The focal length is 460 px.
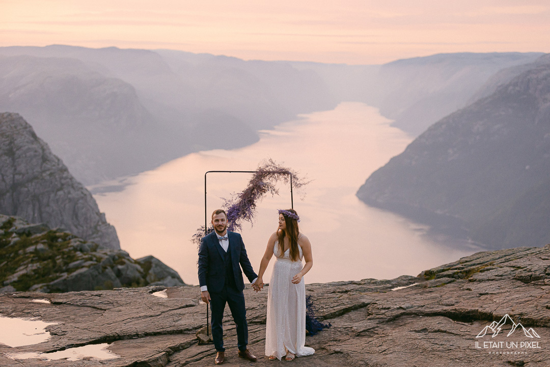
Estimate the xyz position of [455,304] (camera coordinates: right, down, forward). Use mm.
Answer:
(4216, 2813, 10766)

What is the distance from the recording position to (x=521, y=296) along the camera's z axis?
10.5 m

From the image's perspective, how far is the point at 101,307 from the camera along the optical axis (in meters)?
13.1

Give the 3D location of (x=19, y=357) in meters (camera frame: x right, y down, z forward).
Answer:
(-4.91, 3.32, 8.84)

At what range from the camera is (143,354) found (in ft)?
29.1

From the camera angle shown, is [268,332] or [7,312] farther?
[7,312]

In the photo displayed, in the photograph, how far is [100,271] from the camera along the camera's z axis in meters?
22.4

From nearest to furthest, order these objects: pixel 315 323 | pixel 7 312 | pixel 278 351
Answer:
pixel 278 351
pixel 315 323
pixel 7 312

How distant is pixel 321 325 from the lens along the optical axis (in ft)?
32.2

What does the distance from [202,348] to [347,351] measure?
9.27 ft

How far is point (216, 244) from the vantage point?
319 inches

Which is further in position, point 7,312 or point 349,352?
point 7,312

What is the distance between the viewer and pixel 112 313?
1232cm

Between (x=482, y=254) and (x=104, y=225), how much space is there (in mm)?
69558

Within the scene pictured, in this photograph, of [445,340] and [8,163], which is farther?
[8,163]

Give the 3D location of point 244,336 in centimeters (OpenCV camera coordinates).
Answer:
(-55, 271, 817)

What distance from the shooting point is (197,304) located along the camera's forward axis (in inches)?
500

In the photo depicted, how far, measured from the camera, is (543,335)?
8.46 m

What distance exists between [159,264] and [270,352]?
65.3 ft

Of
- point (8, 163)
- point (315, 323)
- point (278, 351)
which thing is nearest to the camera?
point (278, 351)

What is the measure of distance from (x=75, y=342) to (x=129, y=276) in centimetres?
1427

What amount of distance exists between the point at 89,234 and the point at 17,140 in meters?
17.7

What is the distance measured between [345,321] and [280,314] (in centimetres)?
269
